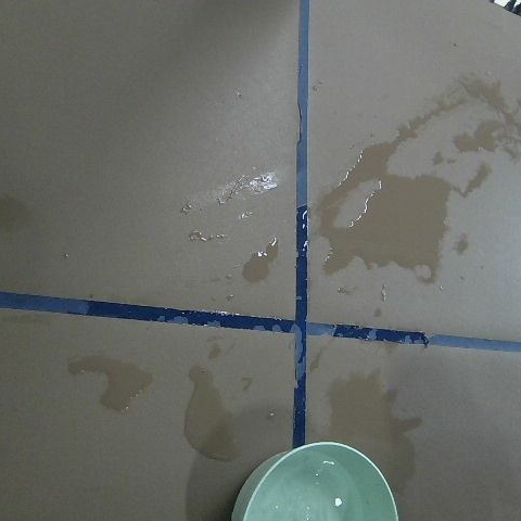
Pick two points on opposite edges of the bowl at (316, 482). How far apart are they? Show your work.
Physical size ≈ 9.9 cm
Opposite edges: (246, 481), (385, 481)
Size in the image = 385 - 246 = 139 px
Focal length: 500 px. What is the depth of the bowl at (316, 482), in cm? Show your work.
Depth = focal length × physical size / size in the image = 500 × 9.9 / 139 = 35.6 cm
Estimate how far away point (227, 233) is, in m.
0.389
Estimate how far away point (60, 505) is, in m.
0.308
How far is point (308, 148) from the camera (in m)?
0.437
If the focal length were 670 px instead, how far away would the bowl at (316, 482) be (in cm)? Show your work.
Depth = focal length × physical size / size in the image = 670 × 9.9 / 139 = 47.7 cm
